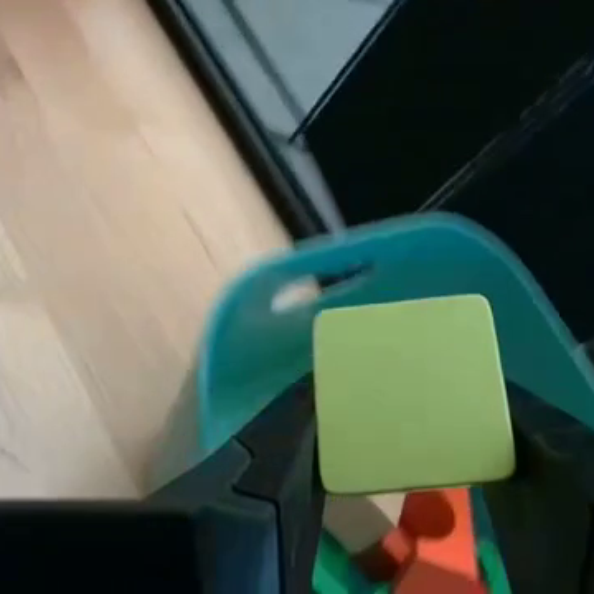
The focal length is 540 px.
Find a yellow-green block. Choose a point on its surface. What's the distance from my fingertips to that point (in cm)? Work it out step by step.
Where the fingertips would meet: pixel (404, 390), depth: about 10.9 cm
Yellow-green block: pixel (410, 393), depth: about 8.4 cm
Forward = object depth - fingertip depth = 8.4 - 10.9 = -2.5 cm
Right of the fingertips: about -0.2 cm
Down from the fingertips: about -0.4 cm
Distance = sqrt(forward^2 + right^2 + down^2) = sqrt((-2.5)^2 + (-0.2)^2 + (-0.4)^2) = 2.5 cm
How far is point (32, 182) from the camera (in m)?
0.275
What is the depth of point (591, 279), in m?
1.273
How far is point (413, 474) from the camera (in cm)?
8.1
